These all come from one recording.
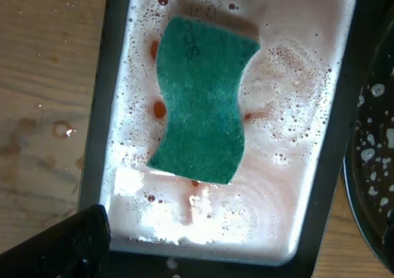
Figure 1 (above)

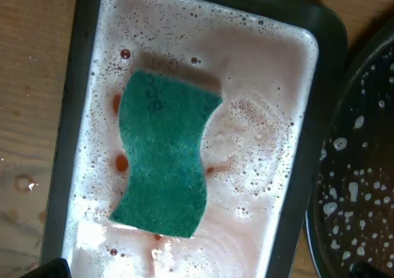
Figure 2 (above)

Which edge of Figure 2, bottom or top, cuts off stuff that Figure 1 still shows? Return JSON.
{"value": "bottom"}
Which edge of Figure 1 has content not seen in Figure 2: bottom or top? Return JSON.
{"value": "bottom"}
